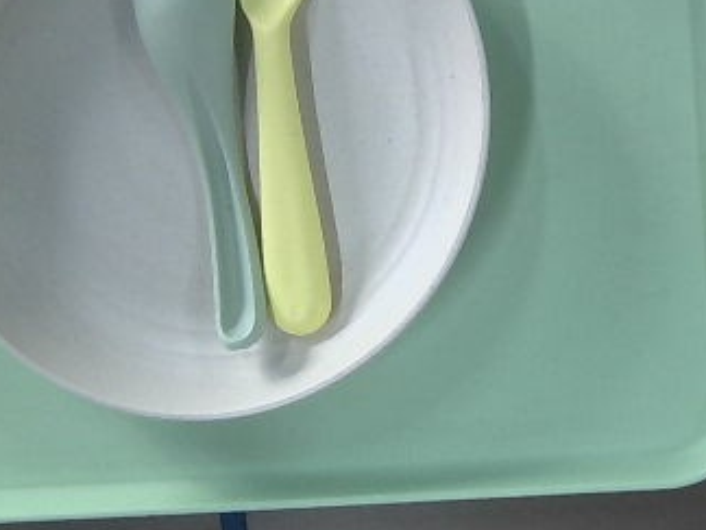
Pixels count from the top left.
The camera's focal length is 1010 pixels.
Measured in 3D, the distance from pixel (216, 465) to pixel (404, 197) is 0.118 m.
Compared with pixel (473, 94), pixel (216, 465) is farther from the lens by 0.050 m.
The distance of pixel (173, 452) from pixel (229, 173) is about 0.103 m.
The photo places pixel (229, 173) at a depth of 0.352 m.
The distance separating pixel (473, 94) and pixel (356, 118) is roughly 0.047 m.
